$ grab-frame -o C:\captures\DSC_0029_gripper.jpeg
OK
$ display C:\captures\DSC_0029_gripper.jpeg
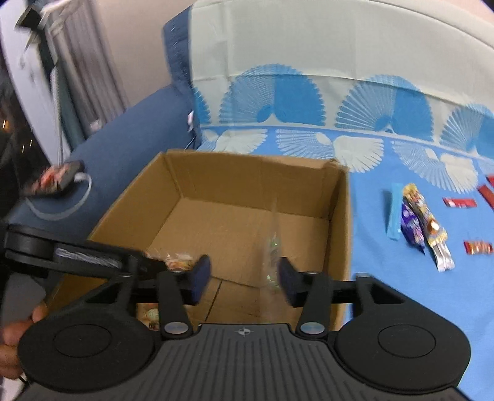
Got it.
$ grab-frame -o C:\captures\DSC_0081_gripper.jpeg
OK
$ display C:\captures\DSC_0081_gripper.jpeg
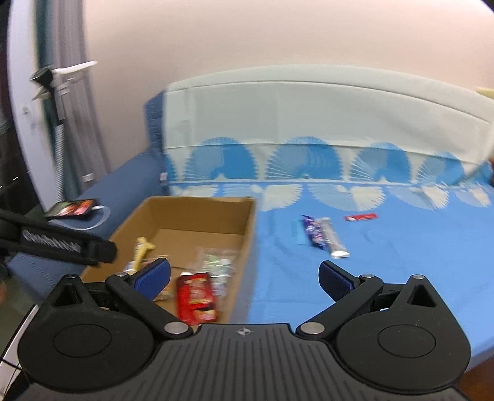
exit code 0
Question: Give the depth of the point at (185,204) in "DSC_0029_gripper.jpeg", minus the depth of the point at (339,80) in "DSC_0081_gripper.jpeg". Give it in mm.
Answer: -250 millimeters

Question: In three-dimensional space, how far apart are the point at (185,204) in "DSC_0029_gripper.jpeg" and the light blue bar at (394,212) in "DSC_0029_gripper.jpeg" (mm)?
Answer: 364 millimeters

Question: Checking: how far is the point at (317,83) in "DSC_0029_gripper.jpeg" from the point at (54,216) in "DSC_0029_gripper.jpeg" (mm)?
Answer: 584 millimeters

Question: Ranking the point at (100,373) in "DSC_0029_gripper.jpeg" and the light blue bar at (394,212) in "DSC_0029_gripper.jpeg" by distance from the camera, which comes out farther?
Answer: The light blue bar at (394,212) in "DSC_0029_gripper.jpeg"

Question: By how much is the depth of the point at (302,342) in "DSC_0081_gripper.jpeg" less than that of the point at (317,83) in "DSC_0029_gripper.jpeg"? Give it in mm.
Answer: 418 millimeters

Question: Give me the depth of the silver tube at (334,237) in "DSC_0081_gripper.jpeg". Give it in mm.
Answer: 544 millimeters

